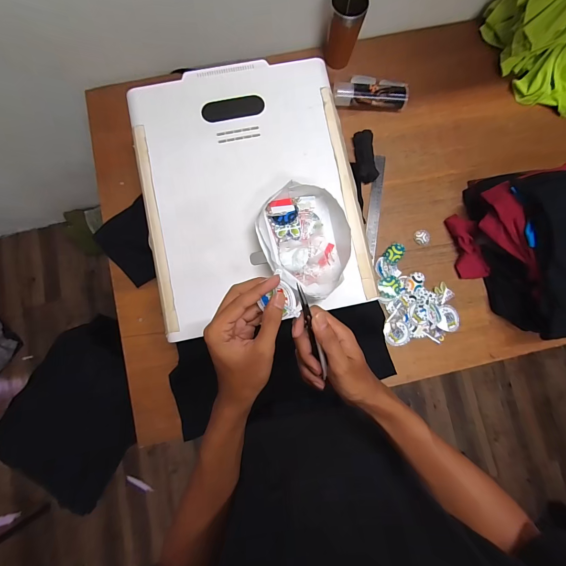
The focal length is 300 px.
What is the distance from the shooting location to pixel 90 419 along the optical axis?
0.950 m

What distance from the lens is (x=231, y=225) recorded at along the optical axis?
1.858ft

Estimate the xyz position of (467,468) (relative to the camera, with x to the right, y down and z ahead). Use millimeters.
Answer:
(211, 211, 343)

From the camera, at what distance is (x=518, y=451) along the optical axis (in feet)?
4.794

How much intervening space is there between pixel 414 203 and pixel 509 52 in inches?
18.39

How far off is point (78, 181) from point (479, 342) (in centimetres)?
196.0

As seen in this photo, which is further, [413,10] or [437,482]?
[413,10]

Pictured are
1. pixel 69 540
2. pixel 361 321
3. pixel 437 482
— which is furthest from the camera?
pixel 69 540

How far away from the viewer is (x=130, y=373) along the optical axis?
67.9cm

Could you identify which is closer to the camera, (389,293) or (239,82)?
(239,82)

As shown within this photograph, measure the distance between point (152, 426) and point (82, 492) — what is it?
20.30 inches

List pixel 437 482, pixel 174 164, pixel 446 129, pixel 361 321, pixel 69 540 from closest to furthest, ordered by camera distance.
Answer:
pixel 437 482 < pixel 174 164 < pixel 361 321 < pixel 446 129 < pixel 69 540

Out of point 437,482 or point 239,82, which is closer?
point 437,482

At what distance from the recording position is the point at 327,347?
33.1 cm

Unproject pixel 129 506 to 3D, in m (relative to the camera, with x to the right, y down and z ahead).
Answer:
(-0.702, 1.018, 1.361)

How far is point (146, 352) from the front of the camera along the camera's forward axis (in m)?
0.703

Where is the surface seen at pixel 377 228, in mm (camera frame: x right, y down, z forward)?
(234, -135, 746)

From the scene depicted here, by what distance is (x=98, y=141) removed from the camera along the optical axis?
746mm

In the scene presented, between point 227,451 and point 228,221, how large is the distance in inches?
15.22

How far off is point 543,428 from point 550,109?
1.465 meters

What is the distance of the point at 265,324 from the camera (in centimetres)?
32.1

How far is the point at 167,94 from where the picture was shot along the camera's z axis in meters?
0.587

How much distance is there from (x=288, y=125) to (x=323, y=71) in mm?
141
